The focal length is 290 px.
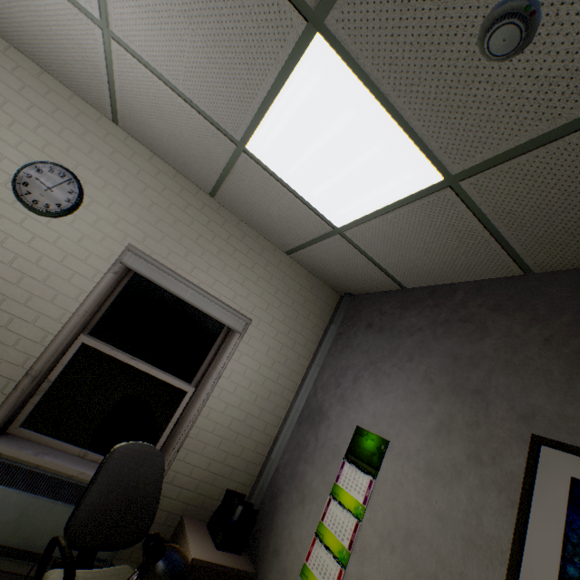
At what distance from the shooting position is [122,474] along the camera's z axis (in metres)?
1.84

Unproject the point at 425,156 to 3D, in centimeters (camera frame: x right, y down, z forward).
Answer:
(72, -71, 154)

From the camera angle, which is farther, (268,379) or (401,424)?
(268,379)

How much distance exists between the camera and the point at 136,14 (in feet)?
5.20

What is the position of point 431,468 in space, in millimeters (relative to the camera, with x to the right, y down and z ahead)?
(833, 1051, 1703)

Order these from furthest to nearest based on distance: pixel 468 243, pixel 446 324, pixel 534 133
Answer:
pixel 446 324
pixel 468 243
pixel 534 133

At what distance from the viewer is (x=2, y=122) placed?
2.28 metres

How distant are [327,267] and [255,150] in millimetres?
1459

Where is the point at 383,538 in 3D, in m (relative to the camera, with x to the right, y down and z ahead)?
(0.55, 1.46, 1.70)

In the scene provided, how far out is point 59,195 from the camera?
2.36 meters

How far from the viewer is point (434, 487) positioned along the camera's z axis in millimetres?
1639

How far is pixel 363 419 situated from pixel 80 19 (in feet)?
10.9

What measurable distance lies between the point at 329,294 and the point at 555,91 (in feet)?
8.79

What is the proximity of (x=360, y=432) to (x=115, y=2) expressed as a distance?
3.13 meters

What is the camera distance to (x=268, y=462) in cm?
285

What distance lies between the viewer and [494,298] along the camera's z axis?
1992 mm

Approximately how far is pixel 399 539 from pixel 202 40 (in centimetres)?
294

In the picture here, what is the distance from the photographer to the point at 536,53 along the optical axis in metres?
1.01

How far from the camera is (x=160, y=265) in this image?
2.65m

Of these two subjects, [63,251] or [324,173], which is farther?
[63,251]

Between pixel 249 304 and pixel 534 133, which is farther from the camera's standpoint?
pixel 249 304

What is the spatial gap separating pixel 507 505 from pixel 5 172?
387cm

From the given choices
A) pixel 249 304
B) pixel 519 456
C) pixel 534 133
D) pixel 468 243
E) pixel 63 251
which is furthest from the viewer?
pixel 249 304
